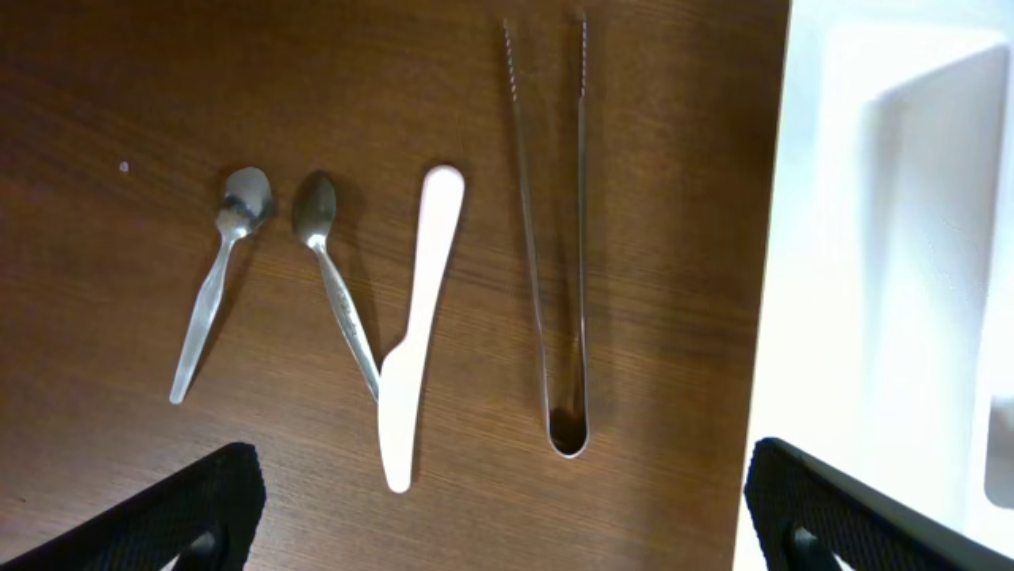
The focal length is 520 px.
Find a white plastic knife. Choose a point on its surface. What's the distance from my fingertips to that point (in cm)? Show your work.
Where the fingertips would meet: pixel (503, 469), depth ≈ 9.5 cm
White plastic knife: pixel (403, 367), depth ≈ 27.7 cm
Ahead = object depth - fingertip depth = 27.7 - 9.5 = 18.2 cm
Right of the fingertips ≈ -5.6 cm
Down from the fingertips ≈ 0.9 cm
Total distance = sqrt(ahead^2 + right^2 + down^2) = sqrt(18.2^2 + (-5.6)^2 + 0.9^2) = 19.1 cm
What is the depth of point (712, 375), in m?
0.267
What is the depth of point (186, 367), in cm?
28.7
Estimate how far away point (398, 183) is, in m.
0.282
